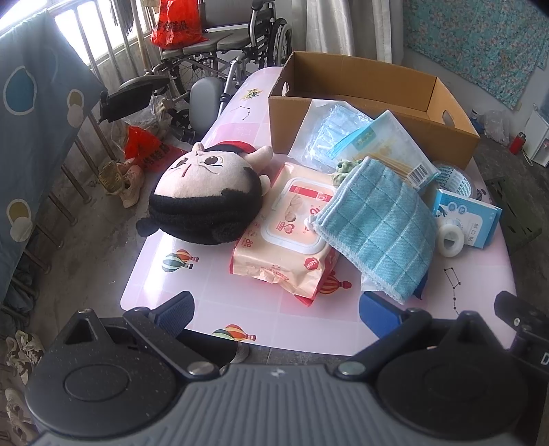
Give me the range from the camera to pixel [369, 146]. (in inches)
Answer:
Roughly 13.6 inches.
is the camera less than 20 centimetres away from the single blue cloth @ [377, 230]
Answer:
No.
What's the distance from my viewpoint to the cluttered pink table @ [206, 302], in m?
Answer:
Roughly 0.316 metres.
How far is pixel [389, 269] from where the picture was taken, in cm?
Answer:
Roughly 27.2 centimetres.
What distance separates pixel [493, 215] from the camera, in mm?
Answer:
Roughly 294 millimetres.
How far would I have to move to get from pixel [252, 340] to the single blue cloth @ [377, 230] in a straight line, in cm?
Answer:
Roughly 19.6 centimetres.
